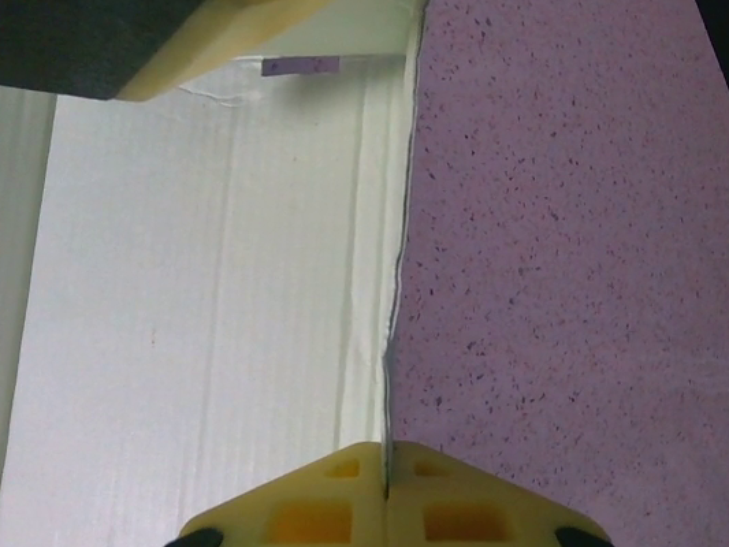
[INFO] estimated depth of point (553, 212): 296 mm
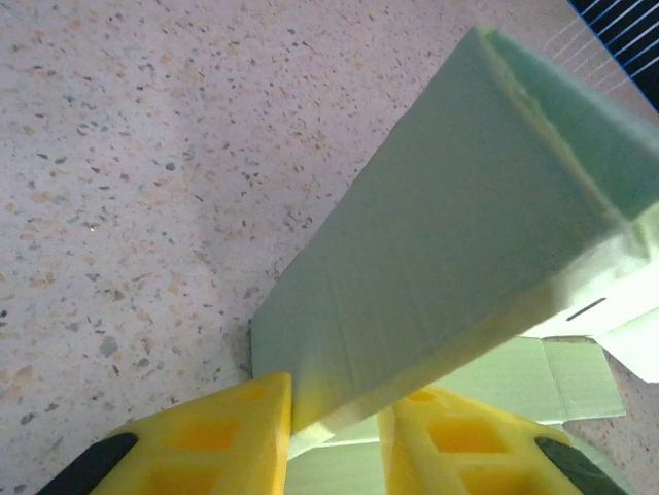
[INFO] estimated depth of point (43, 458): 91 mm
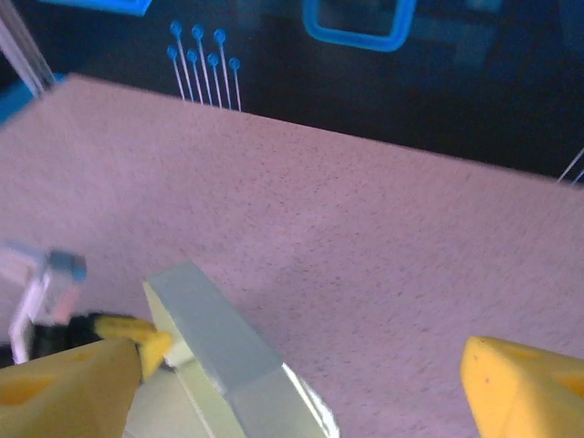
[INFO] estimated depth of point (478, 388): 86 mm
